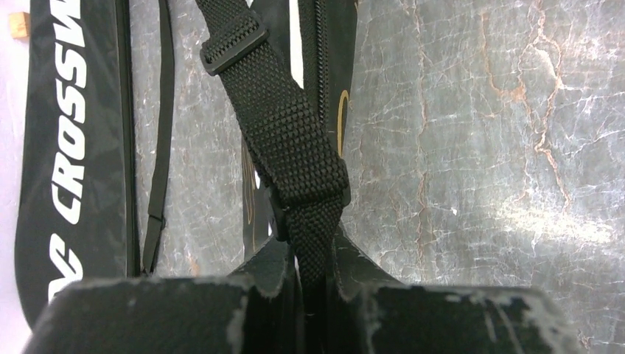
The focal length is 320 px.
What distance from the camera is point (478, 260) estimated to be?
0.900 ft

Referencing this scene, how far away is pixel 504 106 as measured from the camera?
0.25m

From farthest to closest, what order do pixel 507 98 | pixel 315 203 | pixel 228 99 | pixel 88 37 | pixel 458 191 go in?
pixel 88 37, pixel 228 99, pixel 458 191, pixel 507 98, pixel 315 203

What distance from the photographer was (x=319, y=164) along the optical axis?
0.306 ft

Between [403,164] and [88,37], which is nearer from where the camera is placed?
[403,164]

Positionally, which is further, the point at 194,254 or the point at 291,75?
the point at 194,254

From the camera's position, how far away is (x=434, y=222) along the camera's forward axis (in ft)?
0.93

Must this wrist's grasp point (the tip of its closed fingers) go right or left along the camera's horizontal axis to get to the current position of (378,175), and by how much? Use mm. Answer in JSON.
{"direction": "right", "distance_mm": 58}

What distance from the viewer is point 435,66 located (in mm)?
262

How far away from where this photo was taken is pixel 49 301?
449mm

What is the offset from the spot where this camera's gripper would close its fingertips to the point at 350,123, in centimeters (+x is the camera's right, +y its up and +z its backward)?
(3.2, 6.9, -14.4)

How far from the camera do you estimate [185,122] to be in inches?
13.98

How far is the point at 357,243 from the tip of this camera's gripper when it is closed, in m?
0.17

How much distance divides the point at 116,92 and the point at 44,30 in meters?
0.12

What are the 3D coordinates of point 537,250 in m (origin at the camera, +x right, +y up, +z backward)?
(0.180, -0.059, -0.258)

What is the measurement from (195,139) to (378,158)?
20.3 cm

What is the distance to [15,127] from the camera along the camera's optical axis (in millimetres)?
441

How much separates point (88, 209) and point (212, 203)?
0.590 feet

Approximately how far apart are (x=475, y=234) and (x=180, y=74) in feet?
1.11

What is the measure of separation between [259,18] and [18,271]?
1.955ft

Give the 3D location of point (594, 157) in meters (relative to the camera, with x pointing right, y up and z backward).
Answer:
(0.207, 0.015, -0.236)

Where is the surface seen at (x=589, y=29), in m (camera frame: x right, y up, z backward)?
(0.195, 0.106, -0.226)

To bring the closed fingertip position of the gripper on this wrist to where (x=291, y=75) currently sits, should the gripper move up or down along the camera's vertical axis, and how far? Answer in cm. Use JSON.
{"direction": "up", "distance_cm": 5.0}

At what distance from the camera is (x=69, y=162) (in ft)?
1.31

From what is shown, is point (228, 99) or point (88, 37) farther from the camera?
point (88, 37)

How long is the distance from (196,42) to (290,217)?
309 mm

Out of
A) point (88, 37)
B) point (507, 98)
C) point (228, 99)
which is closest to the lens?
point (507, 98)
